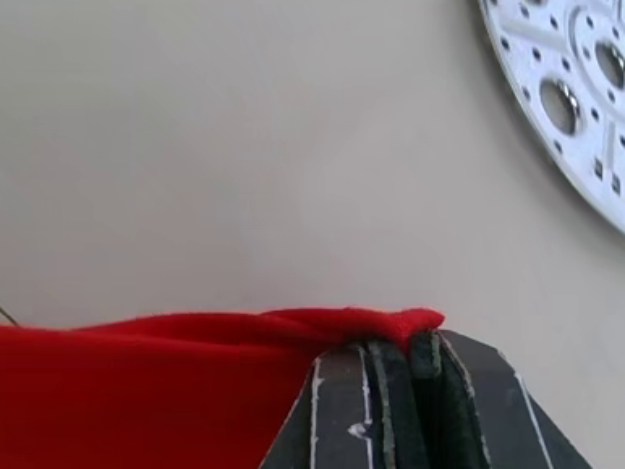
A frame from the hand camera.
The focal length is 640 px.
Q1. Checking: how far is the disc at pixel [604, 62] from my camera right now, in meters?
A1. 0.294 m

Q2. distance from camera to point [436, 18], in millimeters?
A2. 239 mm

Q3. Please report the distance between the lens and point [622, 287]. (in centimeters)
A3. 25.1 cm

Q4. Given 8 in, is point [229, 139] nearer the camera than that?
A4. yes

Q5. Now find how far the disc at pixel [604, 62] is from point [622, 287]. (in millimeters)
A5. 111 mm

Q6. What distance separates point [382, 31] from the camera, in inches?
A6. 8.6 in

